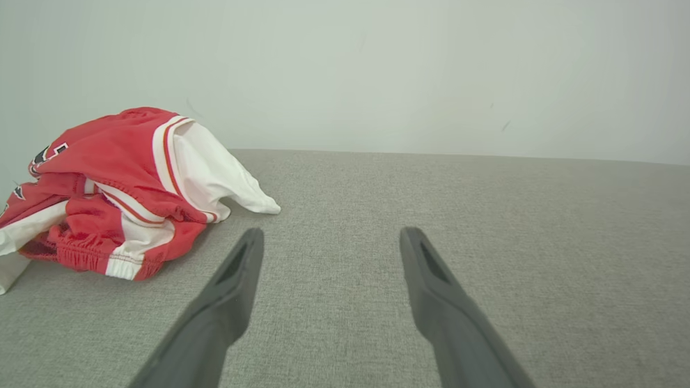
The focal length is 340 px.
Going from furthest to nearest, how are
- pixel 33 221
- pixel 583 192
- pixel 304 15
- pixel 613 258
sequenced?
pixel 304 15 → pixel 583 192 → pixel 613 258 → pixel 33 221

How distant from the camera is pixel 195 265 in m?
0.261

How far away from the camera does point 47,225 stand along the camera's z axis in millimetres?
244

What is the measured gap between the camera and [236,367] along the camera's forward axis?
0.625 feet

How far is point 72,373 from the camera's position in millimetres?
185

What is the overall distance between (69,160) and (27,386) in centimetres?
17.3

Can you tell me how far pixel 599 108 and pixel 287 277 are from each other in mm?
656

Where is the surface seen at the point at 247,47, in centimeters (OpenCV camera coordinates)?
(-16.9, -25.4, 60.3)

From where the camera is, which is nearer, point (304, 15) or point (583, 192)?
point (583, 192)

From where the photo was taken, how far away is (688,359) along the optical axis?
197mm

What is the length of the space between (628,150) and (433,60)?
0.410 metres

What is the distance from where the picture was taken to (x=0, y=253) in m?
0.221

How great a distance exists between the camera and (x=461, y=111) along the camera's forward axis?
0.639 meters

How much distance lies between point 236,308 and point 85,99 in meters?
0.777

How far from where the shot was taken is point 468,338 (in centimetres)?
6.9

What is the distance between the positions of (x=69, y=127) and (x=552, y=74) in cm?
92.5

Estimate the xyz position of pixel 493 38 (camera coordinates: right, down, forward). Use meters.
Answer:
(0.242, -0.253, 0.586)

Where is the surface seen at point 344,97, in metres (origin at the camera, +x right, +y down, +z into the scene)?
(-0.002, -0.174, 0.636)

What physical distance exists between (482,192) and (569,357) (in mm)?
192

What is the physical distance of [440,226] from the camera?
0.304 metres

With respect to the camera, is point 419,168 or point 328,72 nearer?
point 419,168

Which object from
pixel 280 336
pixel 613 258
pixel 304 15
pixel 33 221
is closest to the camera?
pixel 280 336

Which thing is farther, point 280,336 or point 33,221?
point 33,221
